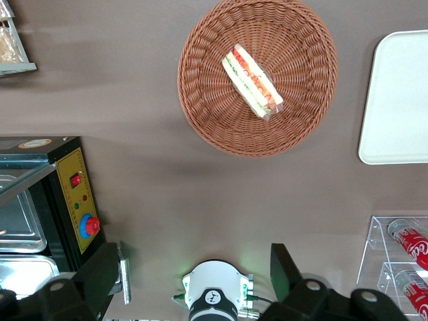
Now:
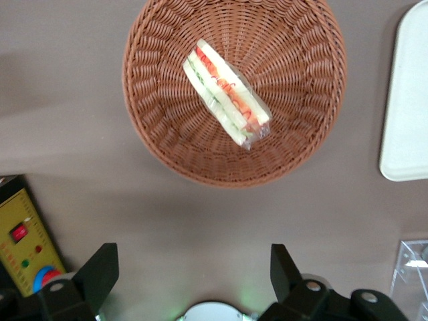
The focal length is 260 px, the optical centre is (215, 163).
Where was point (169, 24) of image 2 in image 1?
[215, 31]
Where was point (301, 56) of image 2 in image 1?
[306, 63]
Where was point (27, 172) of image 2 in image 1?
[83, 135]
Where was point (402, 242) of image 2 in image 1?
[373, 217]
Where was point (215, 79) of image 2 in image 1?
[246, 72]
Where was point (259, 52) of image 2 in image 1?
[277, 57]
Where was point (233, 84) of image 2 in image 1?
[259, 76]
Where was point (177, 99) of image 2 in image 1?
[213, 86]
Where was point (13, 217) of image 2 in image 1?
[72, 167]
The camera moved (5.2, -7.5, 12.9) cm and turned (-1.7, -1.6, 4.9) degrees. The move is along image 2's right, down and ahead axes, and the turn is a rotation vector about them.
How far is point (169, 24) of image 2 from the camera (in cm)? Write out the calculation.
Same point in image 1: (215, 31)
Lens distortion: small
With the camera's turn undone = (215, 31) rotated by (1.7, 1.6, -4.9) degrees = (211, 21)
Parallax in x = 211 - 169 = 42 px
Pixels from centre = 211 - 215 = -4 px
Depth = (focal length * move right - pixels from centre * move ahead) / parallax = (260 * 5.2 - (-4) * 12.9) / 42 = (1352 - (-51.6)) / 42 = 1403.6 / 42 = 33.4 cm
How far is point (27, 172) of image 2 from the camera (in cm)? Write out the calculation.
Same point in image 1: (83, 135)
Lens distortion: small
With the camera's turn undone = (83, 135) rotated by (1.7, 1.6, -4.9) degrees = (89, 139)
Parallax in x = 89 - 27 = 62 px
Pixels from centre = 89 - 215 = -126 px
Depth = (focal length * move right - pixels from centre * move ahead) / parallax = (260 * 5.2 - (-126) * 12.9) / 62 = (1352 - (-1625.4)) / 62 = 2977.4 / 62 = 48.0 cm
